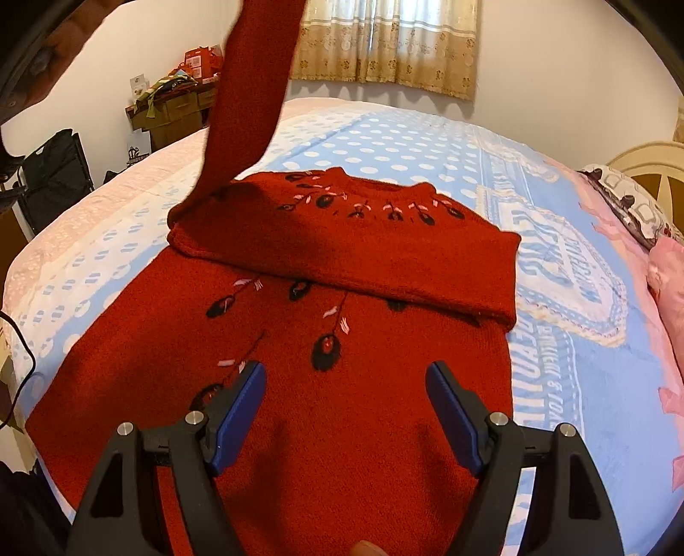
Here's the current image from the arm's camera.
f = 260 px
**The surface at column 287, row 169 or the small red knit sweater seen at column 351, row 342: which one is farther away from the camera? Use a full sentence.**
Seen from the camera, of the surface at column 287, row 169 and the small red knit sweater seen at column 351, row 342 the further one is the surface at column 287, row 169.

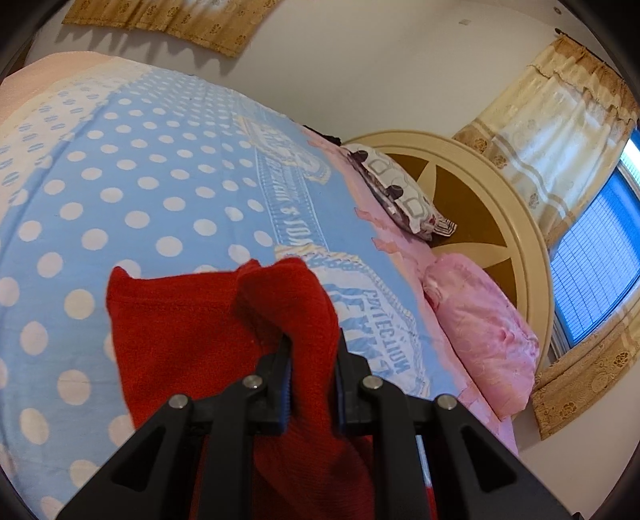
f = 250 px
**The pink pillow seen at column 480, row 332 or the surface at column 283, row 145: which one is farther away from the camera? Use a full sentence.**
Seen from the camera, of the pink pillow seen at column 480, row 332 and the surface at column 283, row 145 the further one is the surface at column 283, row 145.

